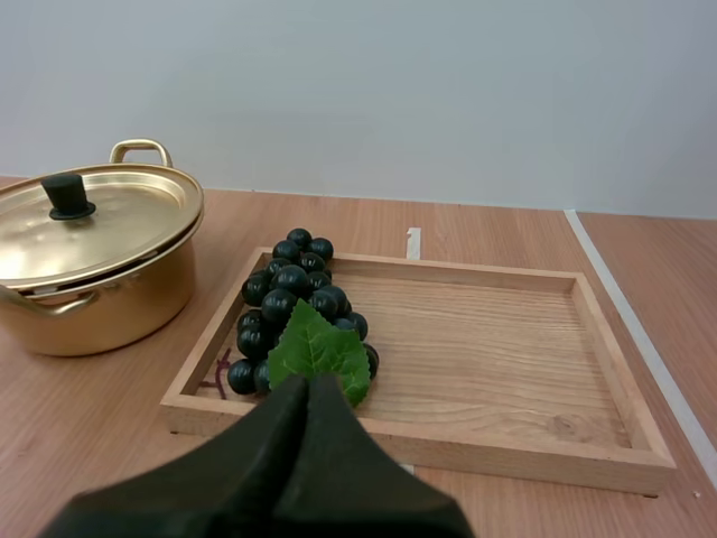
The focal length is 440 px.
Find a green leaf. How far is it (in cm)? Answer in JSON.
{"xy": [315, 348], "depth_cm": 22.3}
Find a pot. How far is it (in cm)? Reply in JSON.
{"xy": [98, 254], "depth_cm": 26.2}
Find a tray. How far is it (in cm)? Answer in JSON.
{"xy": [504, 378], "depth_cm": 26.8}
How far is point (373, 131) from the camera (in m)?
0.443
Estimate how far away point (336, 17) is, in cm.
38.7
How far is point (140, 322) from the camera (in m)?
0.291
